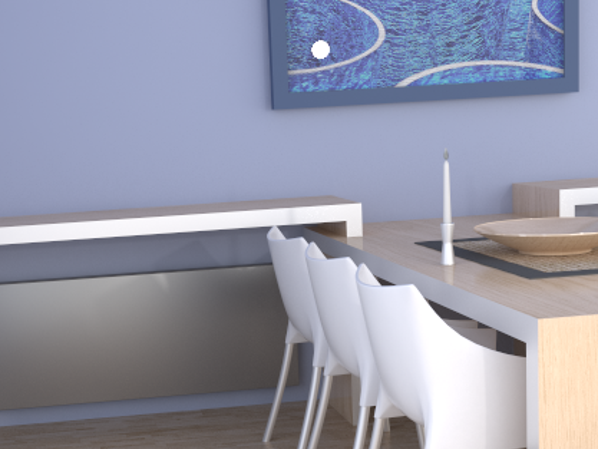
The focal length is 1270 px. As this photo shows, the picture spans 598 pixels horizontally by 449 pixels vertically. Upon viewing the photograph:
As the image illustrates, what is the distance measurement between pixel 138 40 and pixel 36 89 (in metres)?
0.44

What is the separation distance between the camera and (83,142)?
4962 mm

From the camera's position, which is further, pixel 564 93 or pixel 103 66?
pixel 564 93

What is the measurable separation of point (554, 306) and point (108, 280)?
7.57ft

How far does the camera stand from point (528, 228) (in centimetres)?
424

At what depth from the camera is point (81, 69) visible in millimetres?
4935

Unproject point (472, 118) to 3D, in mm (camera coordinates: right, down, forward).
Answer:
(696, -424, 5305)

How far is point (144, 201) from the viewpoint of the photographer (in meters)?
5.03

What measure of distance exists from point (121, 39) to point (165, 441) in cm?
156

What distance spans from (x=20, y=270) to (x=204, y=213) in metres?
0.83

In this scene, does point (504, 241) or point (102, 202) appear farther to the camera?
point (102, 202)

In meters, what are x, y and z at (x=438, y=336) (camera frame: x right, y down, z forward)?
(0.33, 0.27, 3.04)

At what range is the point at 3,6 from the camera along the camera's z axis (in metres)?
4.85

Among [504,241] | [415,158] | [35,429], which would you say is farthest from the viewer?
[415,158]

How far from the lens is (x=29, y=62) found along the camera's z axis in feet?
16.0

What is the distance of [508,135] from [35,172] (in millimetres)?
1927

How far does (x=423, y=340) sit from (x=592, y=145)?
2.62 meters

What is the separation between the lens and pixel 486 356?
10.1 feet

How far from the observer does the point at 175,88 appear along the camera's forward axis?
502cm

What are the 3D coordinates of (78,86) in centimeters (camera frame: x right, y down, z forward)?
(-86, -53, 494)

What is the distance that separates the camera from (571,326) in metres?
2.93

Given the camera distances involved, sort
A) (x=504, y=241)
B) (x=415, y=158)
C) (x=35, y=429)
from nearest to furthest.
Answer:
(x=504, y=241)
(x=35, y=429)
(x=415, y=158)
